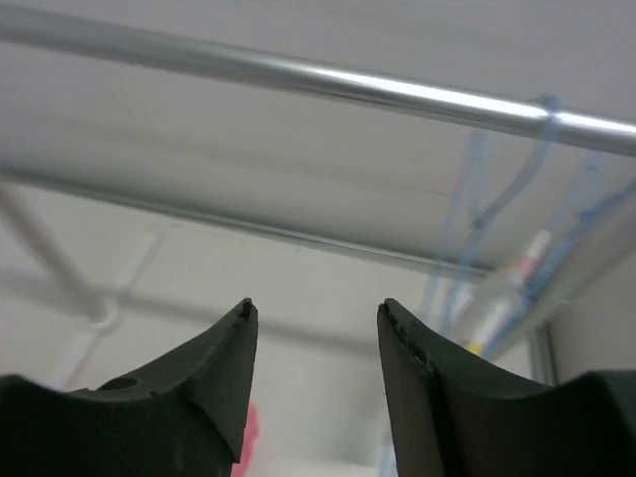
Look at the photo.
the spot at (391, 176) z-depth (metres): 0.675
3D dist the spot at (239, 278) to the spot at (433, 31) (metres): 0.488
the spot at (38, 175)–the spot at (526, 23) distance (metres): 0.883
